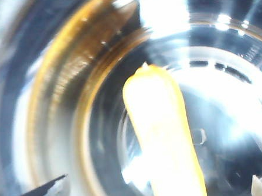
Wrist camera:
Teleop check — nudging the hand 0.11 m forward, would it still be short of the corn located at (165, 174)?
A. Yes
B. No
B. No
Tell me if the tool tip is pointed at the corn located at (165, 174) with no more than 0.04 m of miss.
A. No
B. Yes
B. Yes
